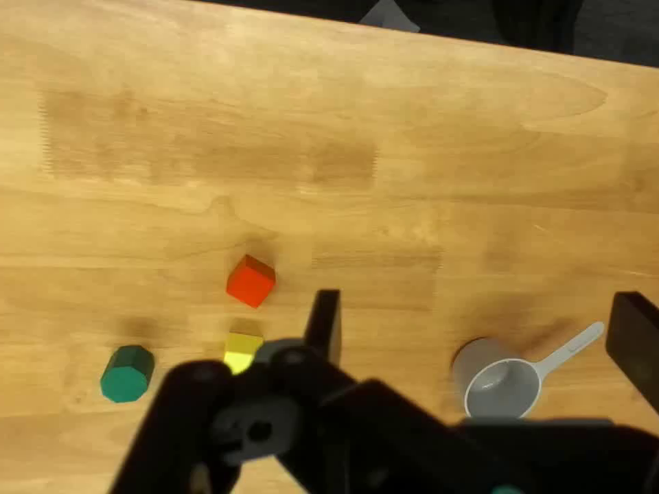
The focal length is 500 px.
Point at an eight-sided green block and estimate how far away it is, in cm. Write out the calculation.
Position in the image: (126, 374)
Endpoints: (107, 364), (148, 384)
Apparent size = sqrt((148 - 107)^2 + (384 - 364)^2) = 46 px
Real size ≈ 3.9 cm
Distance from the camera = focal length * real size / apparent size = 500 * 3.9 / 46 = 42.4 cm
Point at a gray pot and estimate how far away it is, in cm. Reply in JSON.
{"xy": [477, 360], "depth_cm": 53.1}
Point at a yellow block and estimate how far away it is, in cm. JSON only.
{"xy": [239, 348], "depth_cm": 47.6}
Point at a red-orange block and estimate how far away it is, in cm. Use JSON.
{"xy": [250, 282], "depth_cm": 44.9}
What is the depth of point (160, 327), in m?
0.475
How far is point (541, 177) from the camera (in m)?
0.510
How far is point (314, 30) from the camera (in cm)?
41.5
